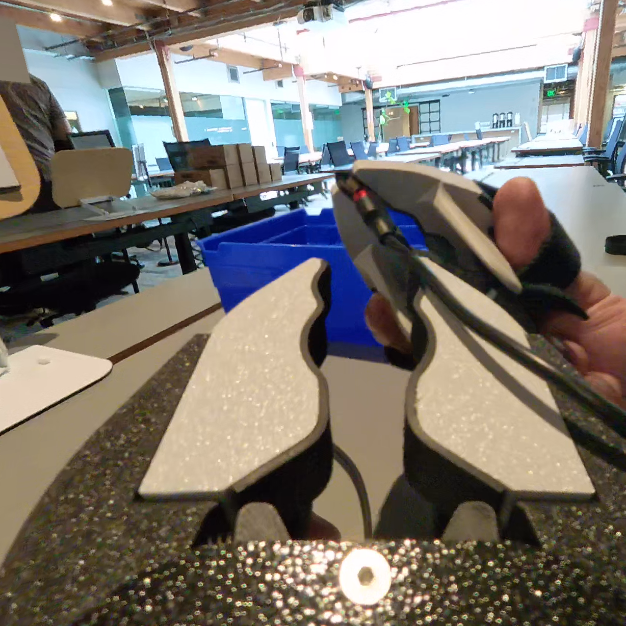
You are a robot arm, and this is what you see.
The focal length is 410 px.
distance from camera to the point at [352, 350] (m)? around 0.394 meters
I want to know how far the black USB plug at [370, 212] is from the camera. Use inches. around 5.4 inches
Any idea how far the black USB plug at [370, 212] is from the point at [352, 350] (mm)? around 266 millimeters
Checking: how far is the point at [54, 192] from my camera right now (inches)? around 69.5 inches
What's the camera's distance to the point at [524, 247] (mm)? around 149 millimeters
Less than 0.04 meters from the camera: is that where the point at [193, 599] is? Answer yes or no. no
